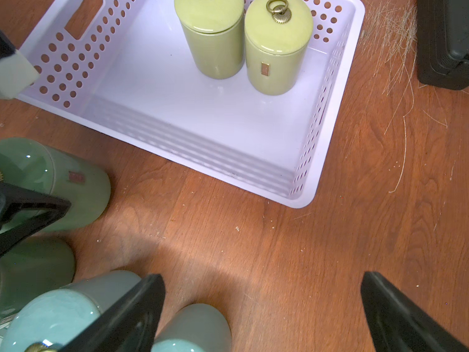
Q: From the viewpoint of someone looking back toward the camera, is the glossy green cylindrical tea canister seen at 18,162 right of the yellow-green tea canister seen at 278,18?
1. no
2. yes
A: 2. yes
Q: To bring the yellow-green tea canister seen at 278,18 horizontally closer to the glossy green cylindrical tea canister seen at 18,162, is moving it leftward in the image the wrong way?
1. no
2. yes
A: 1. no
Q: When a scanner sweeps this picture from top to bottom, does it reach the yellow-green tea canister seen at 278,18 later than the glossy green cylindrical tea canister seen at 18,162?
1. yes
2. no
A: 2. no
